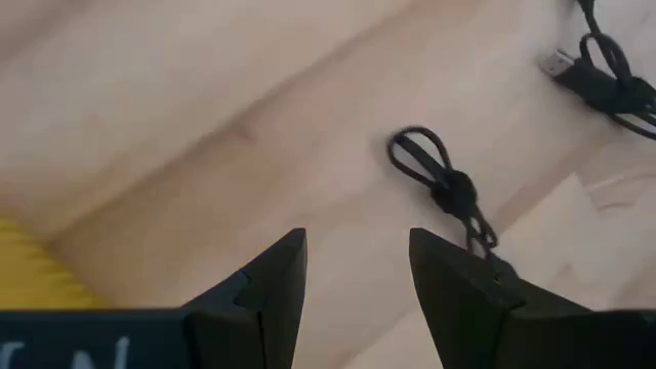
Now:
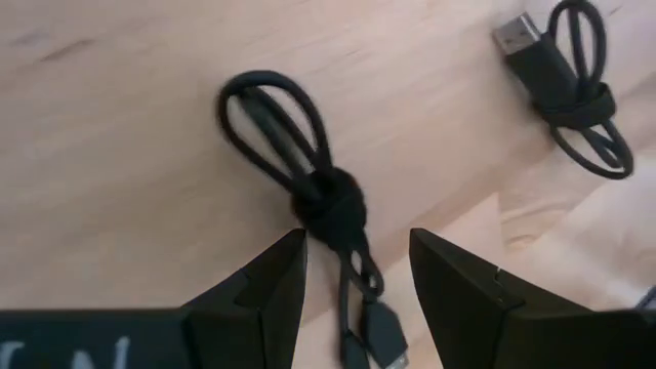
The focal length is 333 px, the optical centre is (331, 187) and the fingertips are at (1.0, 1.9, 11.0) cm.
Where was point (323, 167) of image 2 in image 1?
[446, 169]
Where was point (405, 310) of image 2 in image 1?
[519, 261]
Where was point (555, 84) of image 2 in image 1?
[596, 87]
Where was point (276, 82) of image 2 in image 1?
[415, 130]
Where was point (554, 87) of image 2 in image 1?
[597, 89]
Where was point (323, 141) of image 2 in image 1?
[443, 156]
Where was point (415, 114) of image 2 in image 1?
[498, 129]
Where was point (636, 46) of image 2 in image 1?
out of view
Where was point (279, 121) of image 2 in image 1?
[420, 150]
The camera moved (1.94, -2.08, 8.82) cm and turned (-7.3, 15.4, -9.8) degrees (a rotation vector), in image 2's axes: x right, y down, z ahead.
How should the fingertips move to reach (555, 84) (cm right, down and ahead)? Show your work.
Match in image 1: (596, 87)
Lens distortion: small
With the camera's turn undone = (596, 87) rotated by (7.3, -15.4, 9.8) degrees = (494, 93)
Shift in x = 494 − 555 = -61 px
Pixels from centre = 494 − 331 = 163 px
Depth = (focal length × move right − pixels from centre × move ahead) / shift = (333 × 1.94 − 163 × 8.82) / (-61) = (646.02 − 1437.66) / (-61) = -791.64 / (-61) = 13.0 cm
Right of the camera ≈ 8.9 cm
Down from the camera ≈ -4.1 cm
Offset = (right, down, depth) − fingertips = (8.9, -4.1, 13.0) − (1.0, 1.9, 11.0) = (7.9, -6.0, 2.0) cm
Would the fingertips close on that exact spot? no
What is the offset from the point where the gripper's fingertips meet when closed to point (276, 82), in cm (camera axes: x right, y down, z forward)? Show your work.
Match in image 1: (415, 130)
Lens distortion: small
With the camera's turn undone = (415, 130) rotated by (7.3, -15.4, 9.8) degrees = (337, 95)
Shift in x = 337 − 276 = 61 px
Pixels from centre = 337 − 331 = 6 px
Depth = (focal length × move right − pixels from centre × move ahead) / shift = (333 × 1.94 − 6 × 8.82) / 61 = (646.02 − 52.92) / 61 = 593.1 / 61 = 9.7 cm
Right of the camera = (x − centre x) × depth / focal length = (276 − 331) × 9.7 / 333 = -1.6 cm
Down from the camera = (y − centre y) × depth / focal length = (82 − 187) × 9.7 / 333 = -3.1 cm
Offset = (right, down, depth) − fingertips = (-1.6, -3.1, 9.7) − (1.0, 1.9, 11.0) = (-2.6, -5.0, -1.3) cm
Would the fingertips close on that exact spot? no
